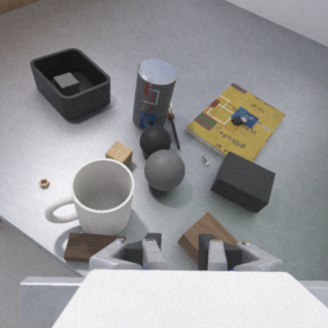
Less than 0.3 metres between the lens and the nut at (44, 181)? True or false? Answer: False.
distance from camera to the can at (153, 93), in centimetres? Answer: About 41 centimetres from the camera.
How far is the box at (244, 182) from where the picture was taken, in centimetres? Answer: About 41 centimetres from the camera.
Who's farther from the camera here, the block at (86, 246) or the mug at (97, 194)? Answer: The mug, it's more distant.
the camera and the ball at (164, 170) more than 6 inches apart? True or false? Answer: True.
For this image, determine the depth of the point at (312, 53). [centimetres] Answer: It's about 80 centimetres away.
